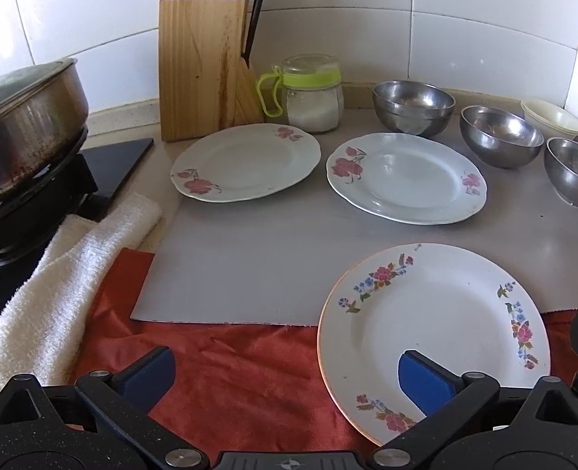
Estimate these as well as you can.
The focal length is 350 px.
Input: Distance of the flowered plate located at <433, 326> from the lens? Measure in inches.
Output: ~9.4 in
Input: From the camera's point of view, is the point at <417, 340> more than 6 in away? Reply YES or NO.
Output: YES
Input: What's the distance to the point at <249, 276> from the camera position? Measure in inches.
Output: ~11.5 in
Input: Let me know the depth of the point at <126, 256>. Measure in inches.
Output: ~12.0 in
